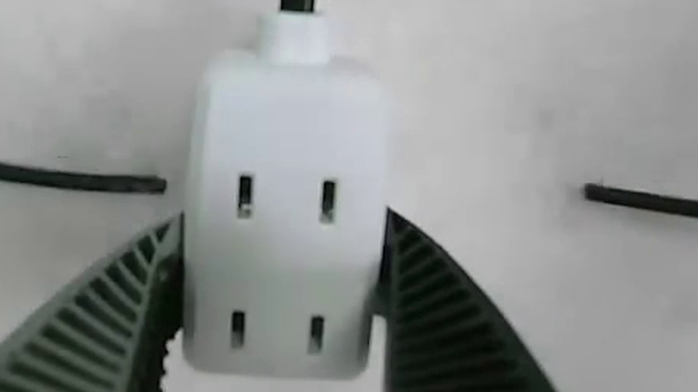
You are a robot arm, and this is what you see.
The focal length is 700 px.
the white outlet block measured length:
5.6 centimetres
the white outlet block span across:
3.0 centimetres
